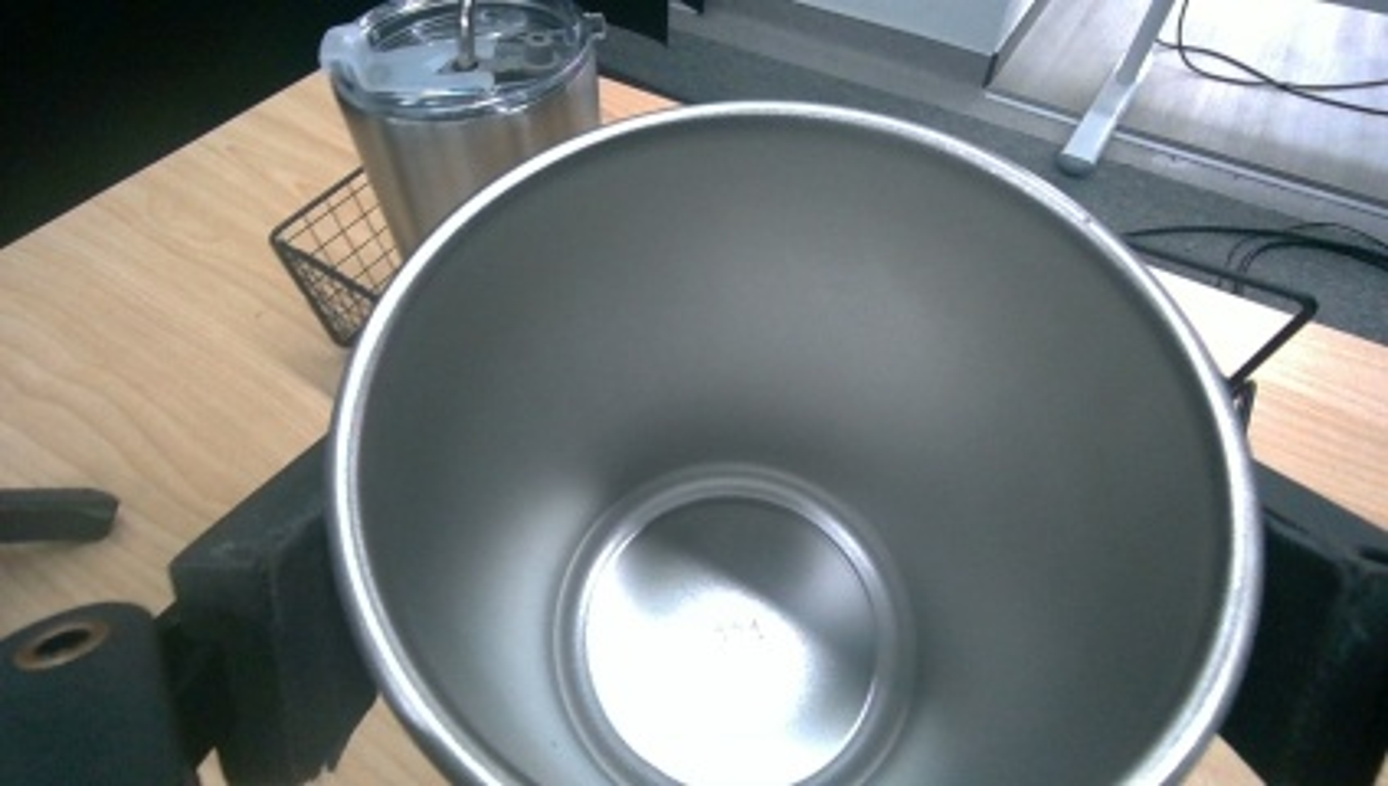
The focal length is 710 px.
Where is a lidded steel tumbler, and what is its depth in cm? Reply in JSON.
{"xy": [459, 112], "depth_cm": 21.8}
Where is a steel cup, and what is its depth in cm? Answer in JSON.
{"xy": [787, 460], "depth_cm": 11.0}
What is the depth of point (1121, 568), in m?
0.074
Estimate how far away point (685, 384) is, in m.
0.102
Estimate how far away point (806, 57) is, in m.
1.748
